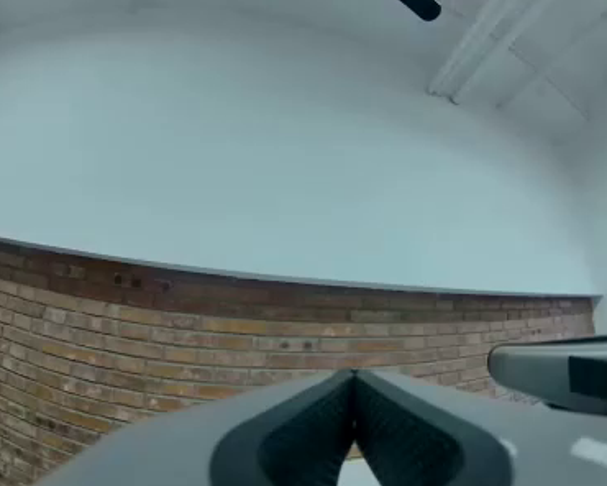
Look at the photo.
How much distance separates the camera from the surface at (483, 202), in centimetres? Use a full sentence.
The depth of the surface at (483, 202) is 108.0 cm.
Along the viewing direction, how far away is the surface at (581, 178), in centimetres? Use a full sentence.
The surface at (581, 178) is at a depth of 158.8 cm.
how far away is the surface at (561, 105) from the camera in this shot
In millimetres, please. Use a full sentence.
From where the picture was taken, the surface at (561, 105) is about 1352 mm away.
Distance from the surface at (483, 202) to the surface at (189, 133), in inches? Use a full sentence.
A string stretched from the surface at (189, 133) to the surface at (483, 202) would measure 55.4 in.
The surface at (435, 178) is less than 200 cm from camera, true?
Yes
